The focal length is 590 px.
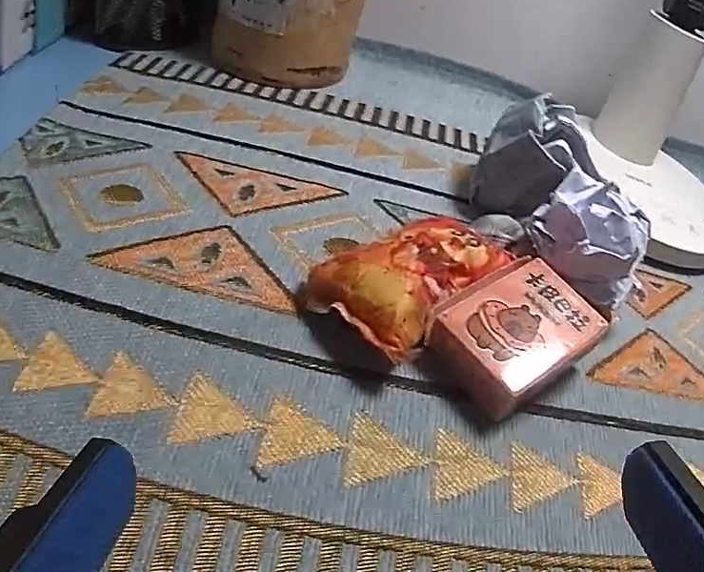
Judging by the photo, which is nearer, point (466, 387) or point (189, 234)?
point (466, 387)

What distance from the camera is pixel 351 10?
13.18 inches

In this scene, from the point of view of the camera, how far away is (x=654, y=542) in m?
0.088

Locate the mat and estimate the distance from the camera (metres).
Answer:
[210,543], 0.141 metres

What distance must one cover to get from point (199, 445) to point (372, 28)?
1.139ft

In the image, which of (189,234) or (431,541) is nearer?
(431,541)

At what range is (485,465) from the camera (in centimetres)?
17.9

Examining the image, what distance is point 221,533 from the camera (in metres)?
0.144

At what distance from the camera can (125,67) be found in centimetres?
32.9

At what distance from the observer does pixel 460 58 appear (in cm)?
41.5

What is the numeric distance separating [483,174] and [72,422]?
0.212 meters

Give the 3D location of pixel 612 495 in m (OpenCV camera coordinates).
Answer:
(0.089, 0.073, 0.179)

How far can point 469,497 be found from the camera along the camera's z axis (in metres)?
0.169

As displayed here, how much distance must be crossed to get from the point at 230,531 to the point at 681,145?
462 mm

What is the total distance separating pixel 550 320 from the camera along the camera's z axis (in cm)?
20.1

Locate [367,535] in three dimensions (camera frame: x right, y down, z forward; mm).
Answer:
(4, 69, 153)

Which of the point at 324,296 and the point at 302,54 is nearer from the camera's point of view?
the point at 324,296

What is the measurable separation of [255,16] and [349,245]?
0.171 m
